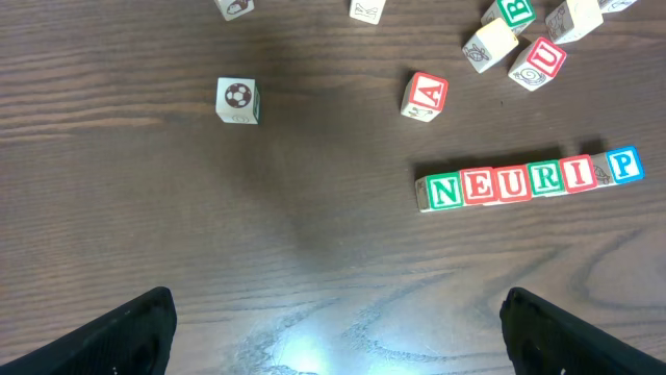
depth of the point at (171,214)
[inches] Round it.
12 in.
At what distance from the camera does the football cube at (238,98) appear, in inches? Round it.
11 in.
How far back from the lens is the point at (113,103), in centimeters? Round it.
30 cm.
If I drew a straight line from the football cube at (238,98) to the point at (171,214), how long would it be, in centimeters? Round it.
12 cm.
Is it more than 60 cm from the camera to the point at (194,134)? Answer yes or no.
No.
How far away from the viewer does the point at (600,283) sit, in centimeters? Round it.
32 cm.
